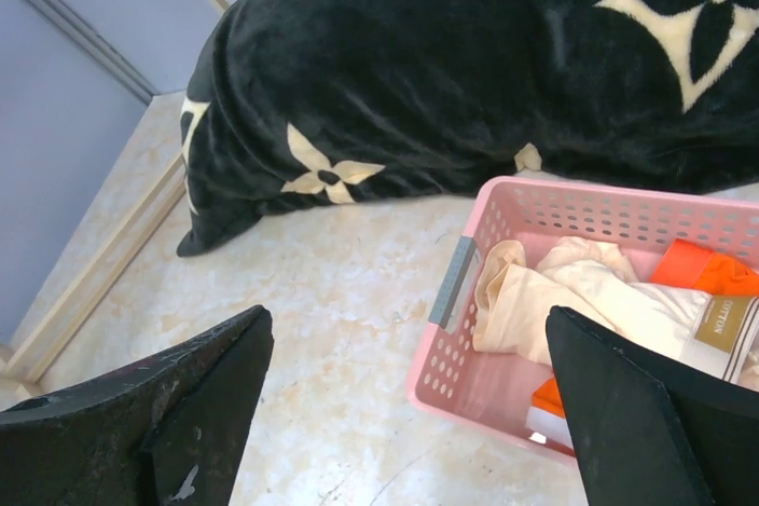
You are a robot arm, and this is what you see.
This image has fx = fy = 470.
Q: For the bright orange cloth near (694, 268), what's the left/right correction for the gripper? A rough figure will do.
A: 9 in right, more or less.
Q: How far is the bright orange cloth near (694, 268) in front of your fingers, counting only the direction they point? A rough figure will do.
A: I'd say 6 in.
